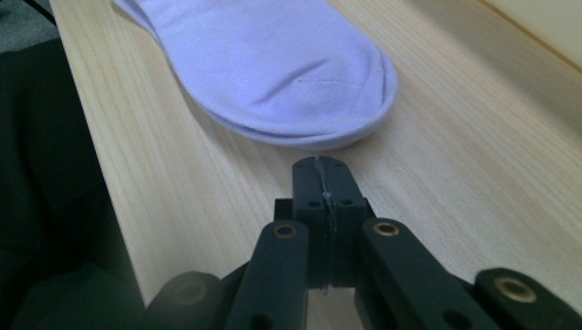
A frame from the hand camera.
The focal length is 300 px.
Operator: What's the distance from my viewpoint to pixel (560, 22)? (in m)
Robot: 0.118 m
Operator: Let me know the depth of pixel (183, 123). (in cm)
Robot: 13.7 cm
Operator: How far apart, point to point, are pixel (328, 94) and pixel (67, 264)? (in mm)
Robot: 323 mm
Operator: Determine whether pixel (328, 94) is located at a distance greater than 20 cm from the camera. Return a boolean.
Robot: False
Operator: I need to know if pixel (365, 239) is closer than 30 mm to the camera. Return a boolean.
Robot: False
